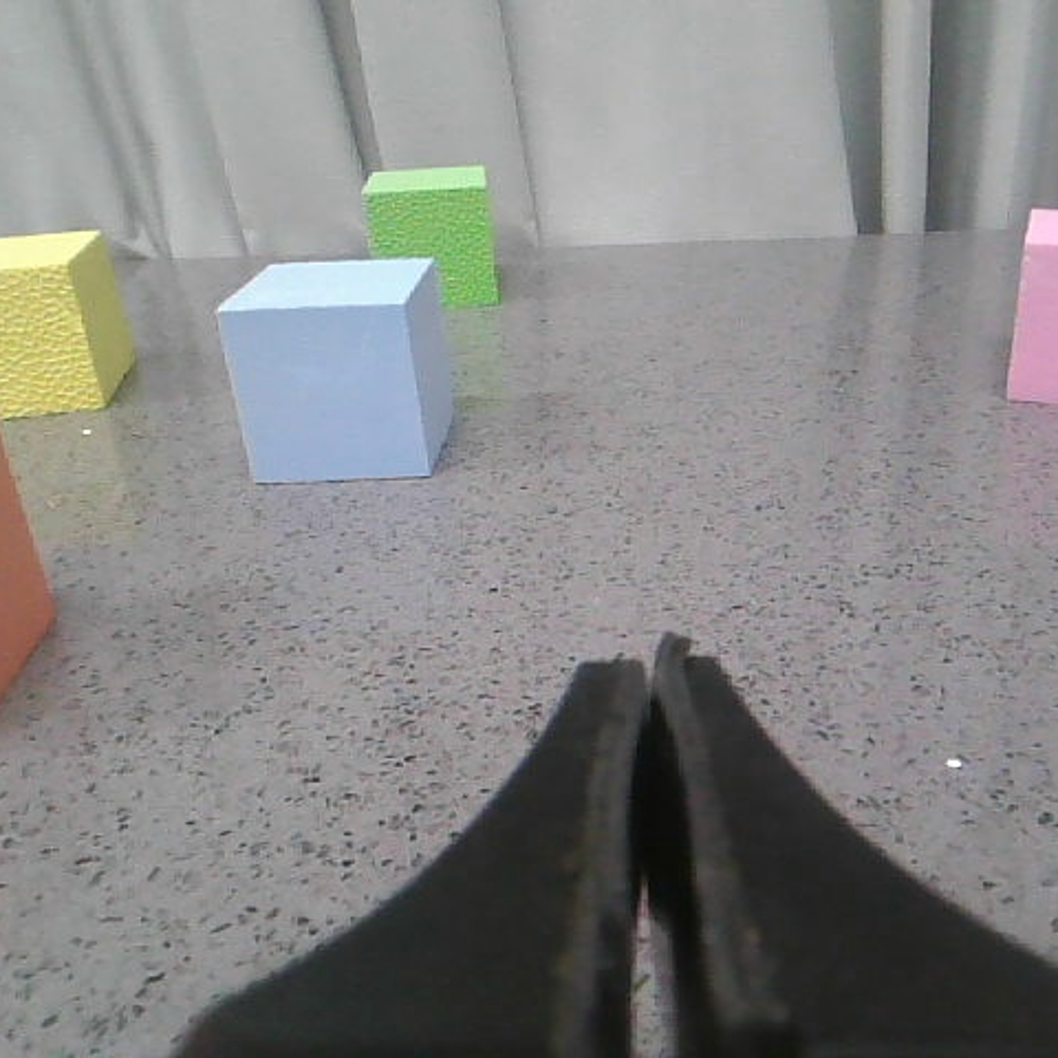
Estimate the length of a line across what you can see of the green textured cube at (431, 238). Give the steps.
Physical size: about 6.1 cm
Opposite edges: (371, 246), (493, 231)
Apparent size = sqrt((493 - 371)^2 + (246 - 231)^2) = 123 px
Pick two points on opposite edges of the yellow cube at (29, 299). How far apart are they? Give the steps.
Physical size: about 7.5 cm
Opposite edges: (24, 237), (39, 415)
Apparent size = sqrt((39 - 24)^2 + (415 - 237)^2) = 179 px
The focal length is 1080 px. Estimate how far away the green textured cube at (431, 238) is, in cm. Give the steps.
Distance from the camera = focal length * physical size / apparent size = 1080 * 6.1 / 123 = 53.6 cm
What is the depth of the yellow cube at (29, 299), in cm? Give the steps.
Distance from the camera = focal length * physical size / apparent size = 1080 * 7.5 / 179 = 45.3 cm
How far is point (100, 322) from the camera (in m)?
0.452
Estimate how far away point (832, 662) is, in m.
0.263
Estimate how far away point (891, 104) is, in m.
0.653
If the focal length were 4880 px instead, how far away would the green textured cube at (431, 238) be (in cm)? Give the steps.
Distance from the camera = focal length * physical size / apparent size = 4880 * 6.1 / 123 = 242.0 cm
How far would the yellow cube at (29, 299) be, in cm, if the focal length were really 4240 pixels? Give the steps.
Distance from the camera = focal length * physical size / apparent size = 4240 * 7.5 / 179 = 177.7 cm
